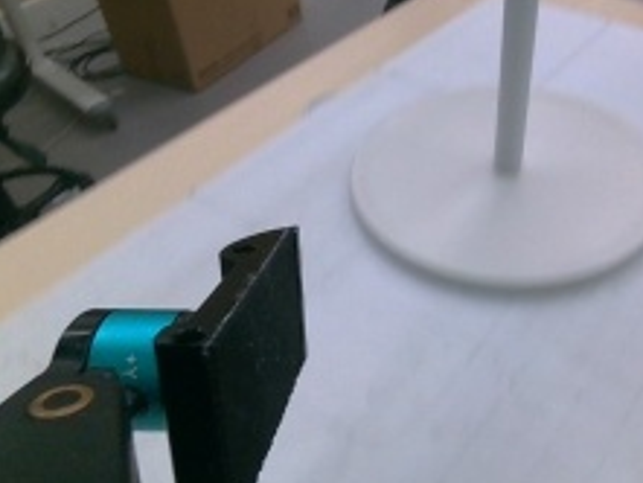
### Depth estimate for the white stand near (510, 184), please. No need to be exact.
396 millimetres

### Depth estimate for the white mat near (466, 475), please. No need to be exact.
275 millimetres

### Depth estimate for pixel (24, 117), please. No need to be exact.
1816 millimetres

